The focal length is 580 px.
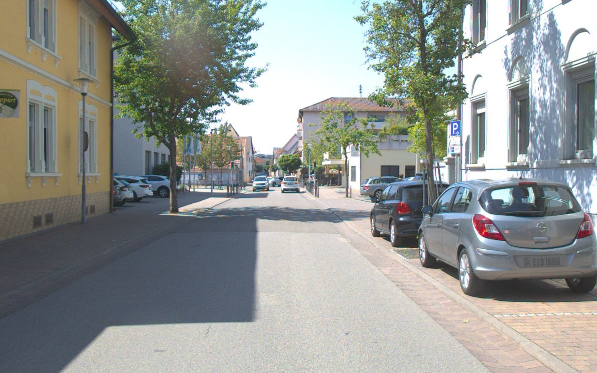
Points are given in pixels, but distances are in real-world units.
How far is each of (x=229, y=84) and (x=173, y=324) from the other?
20.3 metres

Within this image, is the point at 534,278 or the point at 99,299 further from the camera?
the point at 99,299

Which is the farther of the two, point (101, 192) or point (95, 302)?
point (101, 192)

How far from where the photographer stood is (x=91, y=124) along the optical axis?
71.3 ft

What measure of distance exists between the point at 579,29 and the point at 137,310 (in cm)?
936

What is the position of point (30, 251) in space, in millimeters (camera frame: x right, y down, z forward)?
(-6225, 1433, 13577)

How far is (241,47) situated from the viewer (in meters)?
24.0

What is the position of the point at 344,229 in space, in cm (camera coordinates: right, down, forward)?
(141, 127, 1793)

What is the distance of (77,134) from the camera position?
1951cm

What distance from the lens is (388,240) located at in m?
14.5

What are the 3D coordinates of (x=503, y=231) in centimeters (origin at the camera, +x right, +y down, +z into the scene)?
(259, 54, 738)

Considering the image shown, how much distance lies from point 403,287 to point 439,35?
19.3 ft

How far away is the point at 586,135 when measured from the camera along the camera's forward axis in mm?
11653

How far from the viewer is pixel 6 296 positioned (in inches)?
351

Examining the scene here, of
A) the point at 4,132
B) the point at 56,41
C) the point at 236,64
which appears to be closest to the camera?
the point at 4,132

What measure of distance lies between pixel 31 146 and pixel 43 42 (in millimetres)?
3082

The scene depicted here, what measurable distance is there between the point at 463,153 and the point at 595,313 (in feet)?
36.4

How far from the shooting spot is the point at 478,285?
764 cm

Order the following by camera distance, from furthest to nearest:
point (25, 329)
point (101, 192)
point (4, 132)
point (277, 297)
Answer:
point (101, 192) → point (4, 132) → point (277, 297) → point (25, 329)

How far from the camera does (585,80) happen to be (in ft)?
38.1

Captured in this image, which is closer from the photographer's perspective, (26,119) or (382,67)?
(382,67)

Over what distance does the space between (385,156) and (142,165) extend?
2476cm

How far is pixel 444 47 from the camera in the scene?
1217 cm
